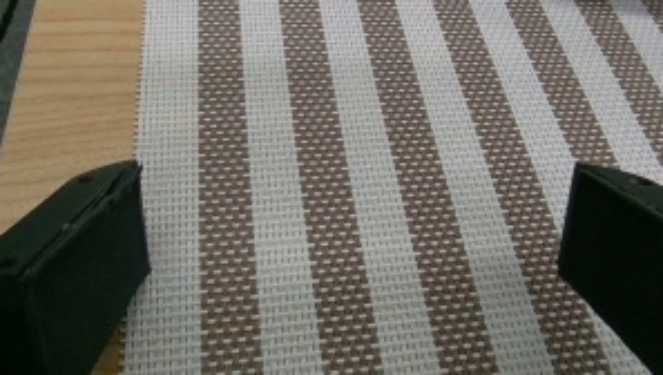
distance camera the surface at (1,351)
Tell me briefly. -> The camera is 5.8cm from the surface at (1,351).
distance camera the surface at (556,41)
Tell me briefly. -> The camera is 13.8cm from the surface at (556,41).
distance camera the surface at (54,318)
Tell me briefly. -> The camera is 6.1cm from the surface at (54,318).
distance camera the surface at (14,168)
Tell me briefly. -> The camera is 10.4cm from the surface at (14,168).
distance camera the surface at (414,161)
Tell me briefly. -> The camera is 11.5cm from the surface at (414,161).
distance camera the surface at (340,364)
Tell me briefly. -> The camera is 9.4cm from the surface at (340,364).
